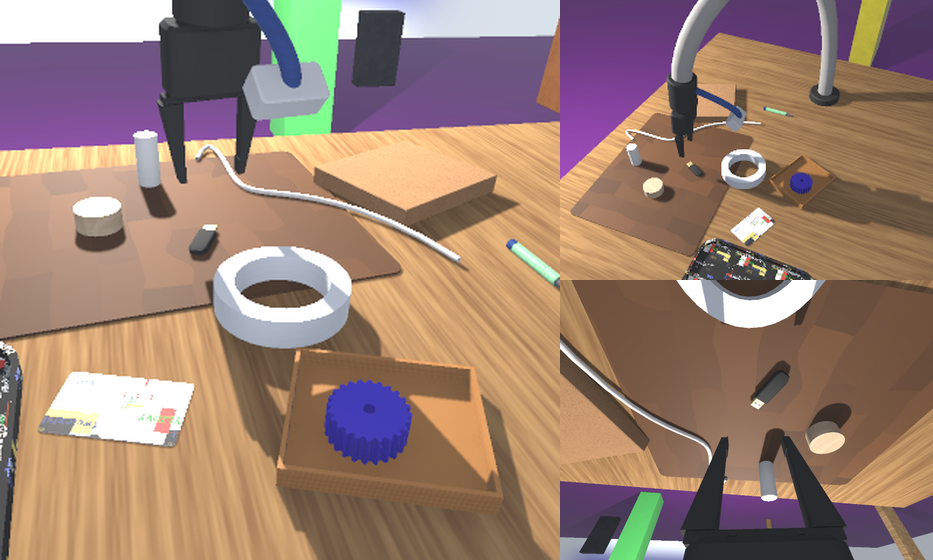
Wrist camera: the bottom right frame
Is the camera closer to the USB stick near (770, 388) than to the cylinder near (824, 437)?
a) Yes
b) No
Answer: a) Yes
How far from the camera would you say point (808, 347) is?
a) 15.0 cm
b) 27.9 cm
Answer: a) 15.0 cm
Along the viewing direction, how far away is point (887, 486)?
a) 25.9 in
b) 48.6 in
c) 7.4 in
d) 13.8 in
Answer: d) 13.8 in
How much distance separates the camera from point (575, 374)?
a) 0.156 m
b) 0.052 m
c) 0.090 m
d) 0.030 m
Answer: a) 0.156 m
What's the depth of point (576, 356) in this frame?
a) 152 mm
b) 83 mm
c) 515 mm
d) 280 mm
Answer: a) 152 mm
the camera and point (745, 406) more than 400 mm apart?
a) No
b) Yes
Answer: a) No
